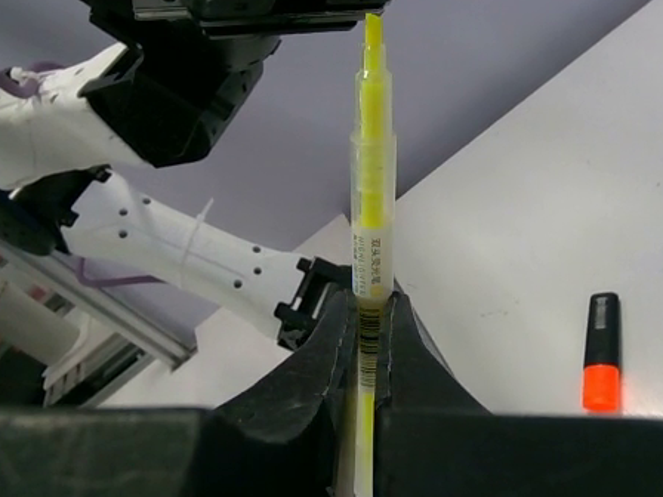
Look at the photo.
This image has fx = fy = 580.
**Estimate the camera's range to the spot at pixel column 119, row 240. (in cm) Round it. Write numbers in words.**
Forty-nine centimetres.

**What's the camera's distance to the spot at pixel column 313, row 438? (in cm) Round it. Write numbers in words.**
Six centimetres.

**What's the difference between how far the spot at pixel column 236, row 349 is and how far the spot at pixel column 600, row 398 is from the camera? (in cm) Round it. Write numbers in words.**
Thirty-five centimetres.

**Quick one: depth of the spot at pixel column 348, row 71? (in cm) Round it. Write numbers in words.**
Seventy-one centimetres.

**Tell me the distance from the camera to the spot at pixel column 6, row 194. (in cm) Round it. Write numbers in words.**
Forty-six centimetres.

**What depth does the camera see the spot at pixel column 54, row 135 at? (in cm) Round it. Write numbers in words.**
Thirty-eight centimetres.

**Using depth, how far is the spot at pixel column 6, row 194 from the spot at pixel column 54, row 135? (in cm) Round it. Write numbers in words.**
Eleven centimetres.

